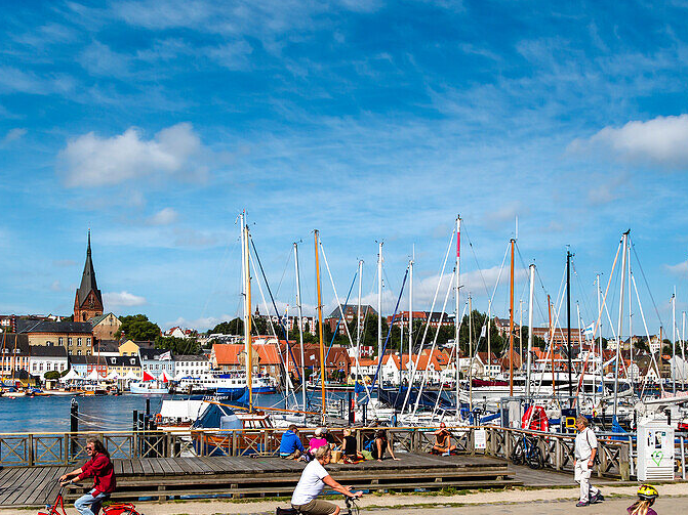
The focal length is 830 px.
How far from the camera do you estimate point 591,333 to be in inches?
2515

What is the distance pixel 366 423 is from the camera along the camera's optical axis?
122 feet

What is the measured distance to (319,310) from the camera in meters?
49.4

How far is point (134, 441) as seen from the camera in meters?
24.3

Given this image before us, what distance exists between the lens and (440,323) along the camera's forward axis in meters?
46.4

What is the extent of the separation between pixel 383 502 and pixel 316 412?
86.7 ft

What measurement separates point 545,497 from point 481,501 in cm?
174

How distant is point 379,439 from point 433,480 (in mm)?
3475

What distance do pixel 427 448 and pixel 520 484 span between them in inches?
282

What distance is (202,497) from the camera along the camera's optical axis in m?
17.5

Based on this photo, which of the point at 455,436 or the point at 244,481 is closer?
the point at 244,481

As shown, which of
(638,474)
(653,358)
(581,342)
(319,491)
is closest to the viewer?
(319,491)

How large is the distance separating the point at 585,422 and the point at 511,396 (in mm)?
33028

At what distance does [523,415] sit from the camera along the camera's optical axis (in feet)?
119

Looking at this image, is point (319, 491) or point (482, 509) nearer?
point (319, 491)

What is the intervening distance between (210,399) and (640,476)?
75.4ft

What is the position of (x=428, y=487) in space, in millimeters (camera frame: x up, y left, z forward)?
(-5396, -1965, 19181)

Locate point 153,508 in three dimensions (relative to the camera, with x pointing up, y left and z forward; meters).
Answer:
(-4.99, 3.78, 16.25)

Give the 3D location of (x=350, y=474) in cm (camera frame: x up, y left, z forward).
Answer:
(-495, -14, 1866)

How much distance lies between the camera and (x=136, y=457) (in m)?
23.6

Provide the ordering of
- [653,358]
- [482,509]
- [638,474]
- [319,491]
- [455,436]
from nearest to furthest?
1. [319,491]
2. [482,509]
3. [638,474]
4. [455,436]
5. [653,358]

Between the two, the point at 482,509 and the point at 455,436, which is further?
the point at 455,436

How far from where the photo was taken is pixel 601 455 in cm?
2226
